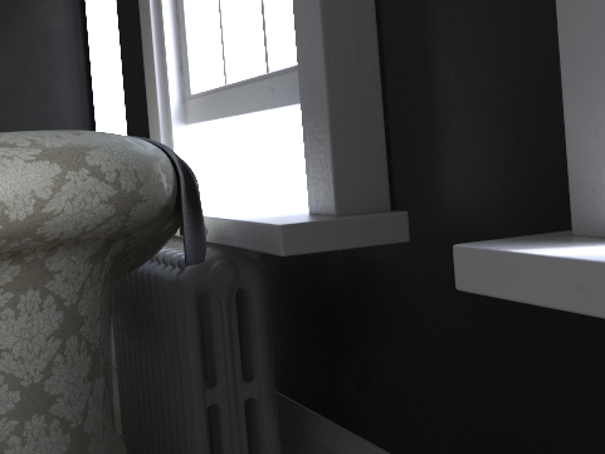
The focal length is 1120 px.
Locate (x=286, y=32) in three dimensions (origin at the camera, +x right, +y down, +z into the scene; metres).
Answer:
(-0.04, -0.52, 2.98)

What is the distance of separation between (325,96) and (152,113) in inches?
68.8

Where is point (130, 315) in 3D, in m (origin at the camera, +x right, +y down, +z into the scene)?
(-0.53, 0.27, 3.54)

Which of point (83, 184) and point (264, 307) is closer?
point (83, 184)

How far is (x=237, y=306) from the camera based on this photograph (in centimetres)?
310

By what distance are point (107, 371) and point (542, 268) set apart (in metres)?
1.34

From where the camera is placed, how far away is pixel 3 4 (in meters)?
5.97

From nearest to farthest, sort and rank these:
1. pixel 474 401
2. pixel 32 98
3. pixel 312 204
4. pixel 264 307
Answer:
pixel 474 401 < pixel 312 204 < pixel 264 307 < pixel 32 98

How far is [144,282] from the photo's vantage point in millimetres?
3289

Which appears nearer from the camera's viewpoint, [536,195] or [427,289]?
[536,195]

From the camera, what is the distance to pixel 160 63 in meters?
4.00

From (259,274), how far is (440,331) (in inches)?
28.5

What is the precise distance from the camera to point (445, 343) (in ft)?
7.64

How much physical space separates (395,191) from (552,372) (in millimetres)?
685

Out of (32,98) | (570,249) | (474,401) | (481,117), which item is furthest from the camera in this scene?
(32,98)

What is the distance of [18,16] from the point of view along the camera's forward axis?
19.7 ft

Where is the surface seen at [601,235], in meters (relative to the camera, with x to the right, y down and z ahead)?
(0.41, 0.01, 1.52)

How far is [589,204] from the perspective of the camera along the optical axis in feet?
5.05

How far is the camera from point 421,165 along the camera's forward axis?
2350mm

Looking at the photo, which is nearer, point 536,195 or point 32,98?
point 536,195

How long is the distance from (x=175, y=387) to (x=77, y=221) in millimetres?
1095

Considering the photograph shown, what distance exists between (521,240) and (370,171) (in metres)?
0.94

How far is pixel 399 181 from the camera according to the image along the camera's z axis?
247 cm
